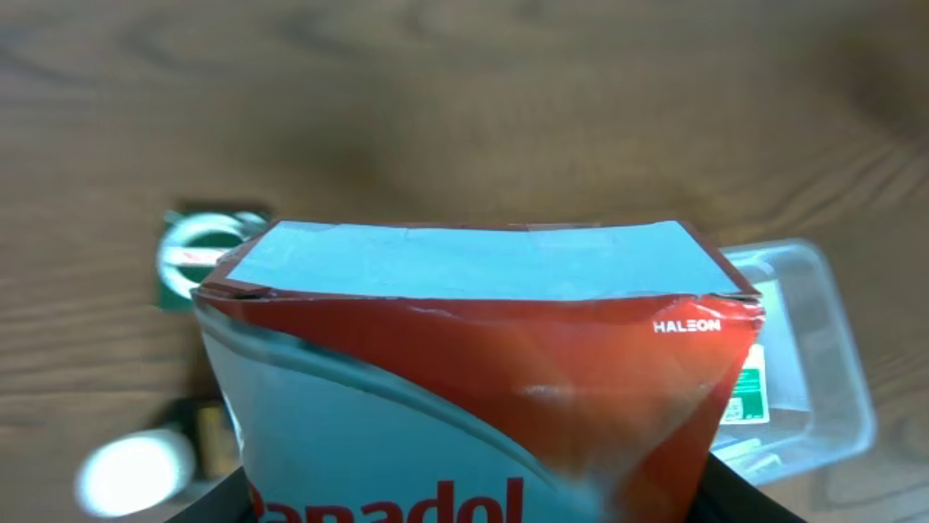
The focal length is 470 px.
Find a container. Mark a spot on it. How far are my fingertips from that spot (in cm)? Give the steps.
Where the fingertips would meet: pixel (464, 430), depth ~ 9.5 cm
Container: pixel (817, 430), depth ~ 38.7 cm
Ahead = object depth - fingertip depth = 38.7 - 9.5 = 29.2 cm
Right of the fingertips ~ 29.0 cm
Down from the fingertips ~ 10.5 cm
Straight-line distance = sqrt(ahead**2 + right**2 + down**2) = sqrt(29.2**2 + 29.0**2 + 10.5**2) = 42.5 cm
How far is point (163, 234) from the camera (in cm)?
31.4
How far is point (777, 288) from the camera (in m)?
0.408
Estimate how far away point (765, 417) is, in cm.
32.1
